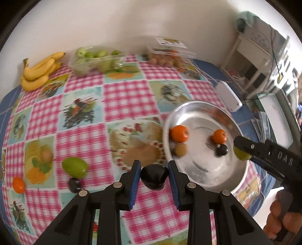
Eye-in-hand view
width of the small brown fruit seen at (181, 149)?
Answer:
2.5 cm
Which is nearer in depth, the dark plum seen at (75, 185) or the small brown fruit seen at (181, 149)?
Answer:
the dark plum
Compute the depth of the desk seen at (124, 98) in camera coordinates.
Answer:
26.7 cm
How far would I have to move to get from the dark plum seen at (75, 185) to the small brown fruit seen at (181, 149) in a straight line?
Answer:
20.0 cm
